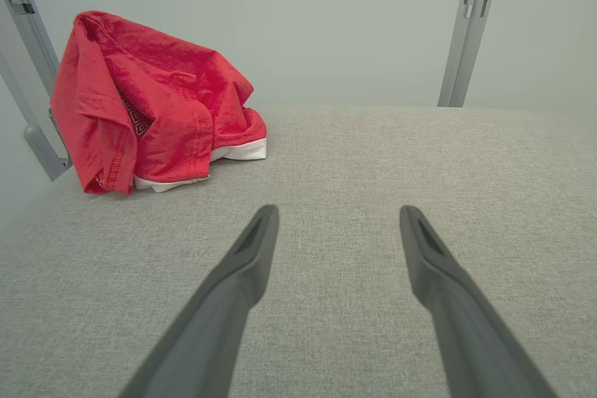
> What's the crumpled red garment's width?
Roughly 6.7 in.
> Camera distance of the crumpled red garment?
The crumpled red garment sits about 9.8 in away.
